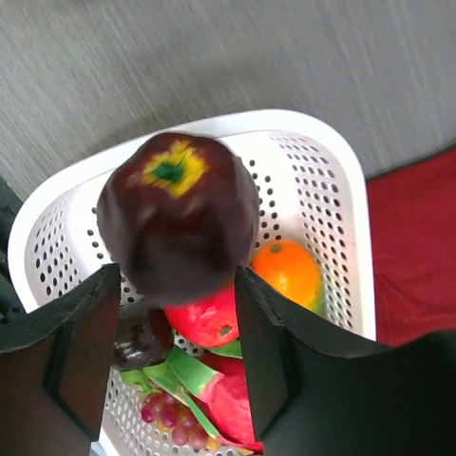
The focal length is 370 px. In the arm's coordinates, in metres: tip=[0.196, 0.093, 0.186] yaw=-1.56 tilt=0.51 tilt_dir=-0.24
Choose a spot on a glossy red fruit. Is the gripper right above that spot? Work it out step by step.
Glossy red fruit: at (206, 322)
Spot straight below the gripper: (173, 258)
Error right in the picture: about 0.035 m
Error up in the picture: about -0.100 m
Picture right, in the arm's axes = (cos(yaw), sin(yaw)) = (cos(-1.56), sin(-1.56)) = (0.011, -1.000)
Picture up, in the arm's axes = (-sin(yaw), cos(yaw)) = (1.000, 0.011)
Move = error right * picture right + error up * picture up = 0.035 * (0.011, -1.000) + (-0.100) * (1.000, 0.011) = (-0.100, -0.036) m
Target = tip + move = (0.196, 0.093) + (-0.100, -0.036) = (0.096, 0.057) m
Length of the move = sqrt((-0.100)^2 + (-0.036)^2) = 0.106 m
Lined up (within 0.02 m)? 0.106 >= 0.02, so no
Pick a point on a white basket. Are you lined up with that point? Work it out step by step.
White basket: at (306, 170)
Spot straight below the gripper: (173, 258)
Error right in the picture: about 0.116 m
Error up in the picture: about 0.008 m
Picture right, in the arm's axes = (cos(yaw), sin(yaw)) = (cos(-1.56), sin(-1.56)) = (0.011, -1.000)
Picture up, in the arm's axes = (-sin(yaw), cos(yaw)) = (1.000, 0.011)
Move = error right * picture right + error up * picture up = 0.116 * (0.011, -1.000) + 0.008 * (1.000, 0.011) = (0.009, -0.116) m
Target = tip + move = (0.196, 0.093) + (0.009, -0.116) = (0.205, -0.023) m
Length of the move = sqrt(0.009^2 + (-0.116)^2) = 0.116 m
Lined up (within 0.02 m)? 0.116 >= 0.02, so no
